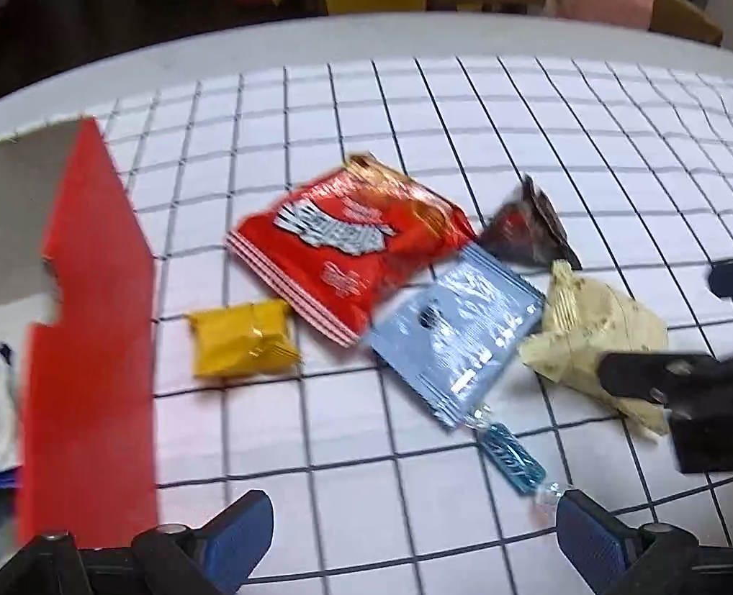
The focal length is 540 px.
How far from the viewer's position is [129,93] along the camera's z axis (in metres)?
0.444

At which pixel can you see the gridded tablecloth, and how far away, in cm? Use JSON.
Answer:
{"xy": [638, 129], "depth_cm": 40.3}

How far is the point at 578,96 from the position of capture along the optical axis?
42.9 centimetres

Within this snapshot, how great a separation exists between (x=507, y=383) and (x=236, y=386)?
133 mm

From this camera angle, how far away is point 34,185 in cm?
24.1

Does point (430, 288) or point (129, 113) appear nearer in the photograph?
point (430, 288)

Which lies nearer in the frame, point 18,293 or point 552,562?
point 552,562

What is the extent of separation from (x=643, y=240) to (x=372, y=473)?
0.232m

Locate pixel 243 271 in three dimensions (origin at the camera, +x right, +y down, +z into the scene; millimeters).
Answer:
(-70, -16, 303)

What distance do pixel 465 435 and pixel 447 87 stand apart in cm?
30.6

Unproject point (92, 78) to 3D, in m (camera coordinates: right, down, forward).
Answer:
(-0.285, -0.234, 0.476)

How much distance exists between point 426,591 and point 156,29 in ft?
8.871

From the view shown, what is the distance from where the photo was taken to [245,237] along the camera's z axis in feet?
0.974

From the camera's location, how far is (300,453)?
23.6cm

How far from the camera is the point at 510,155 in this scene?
1.212ft

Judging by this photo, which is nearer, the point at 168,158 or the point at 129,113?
the point at 168,158

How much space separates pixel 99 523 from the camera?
0.154 meters

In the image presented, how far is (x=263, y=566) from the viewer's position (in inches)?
8.01
